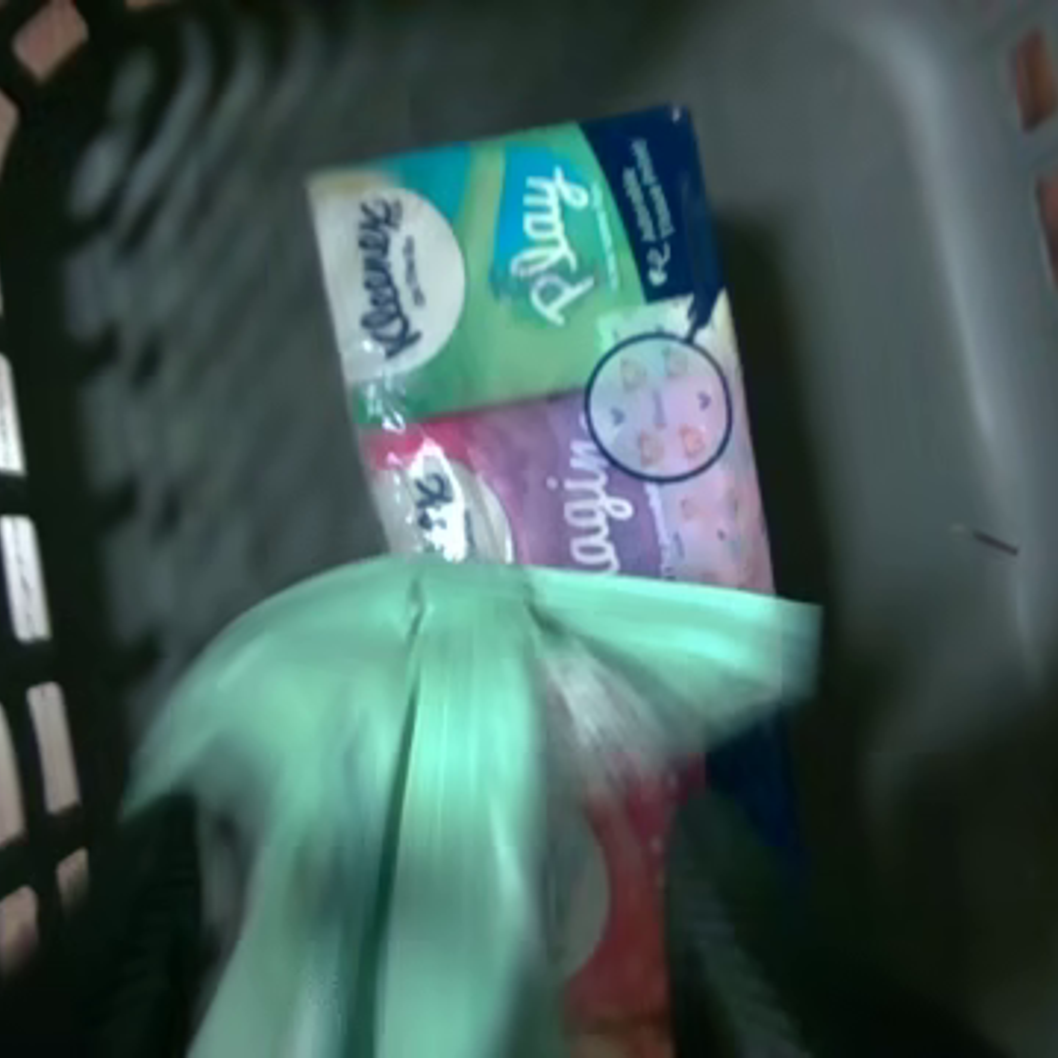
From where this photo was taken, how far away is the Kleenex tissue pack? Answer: Approximately 6.9 inches.
